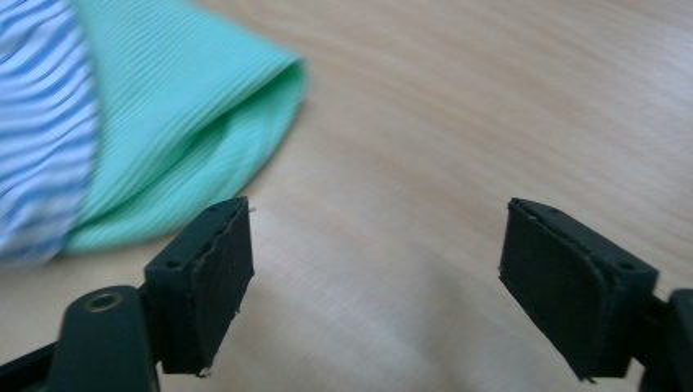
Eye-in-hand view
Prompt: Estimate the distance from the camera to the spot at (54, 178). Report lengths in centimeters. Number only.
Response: 12.1

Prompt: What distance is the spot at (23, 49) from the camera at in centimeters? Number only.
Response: 14.6

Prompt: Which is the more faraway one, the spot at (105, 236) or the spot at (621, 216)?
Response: spot at (621, 216)

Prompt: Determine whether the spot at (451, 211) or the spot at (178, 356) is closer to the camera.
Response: spot at (178, 356)

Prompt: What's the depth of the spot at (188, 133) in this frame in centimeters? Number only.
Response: 13.1

